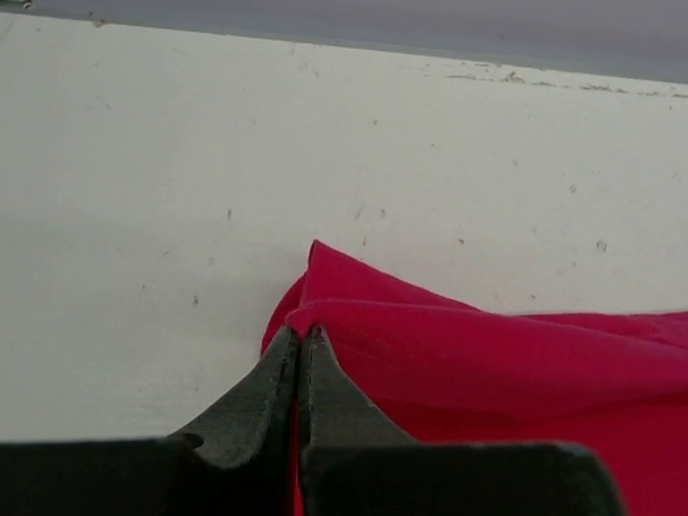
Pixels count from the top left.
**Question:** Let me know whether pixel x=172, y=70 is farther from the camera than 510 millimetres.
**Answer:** No

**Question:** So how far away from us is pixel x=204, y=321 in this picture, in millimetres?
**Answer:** Roughly 300 millimetres

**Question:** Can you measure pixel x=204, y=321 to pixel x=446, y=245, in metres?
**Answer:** Roughly 0.161 metres

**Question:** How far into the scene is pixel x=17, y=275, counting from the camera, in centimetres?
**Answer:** Roughly 30.1 centimetres

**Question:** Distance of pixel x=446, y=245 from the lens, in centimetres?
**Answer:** Roughly 33.9 centimetres

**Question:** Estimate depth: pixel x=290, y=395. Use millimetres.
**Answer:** Roughly 97 millimetres

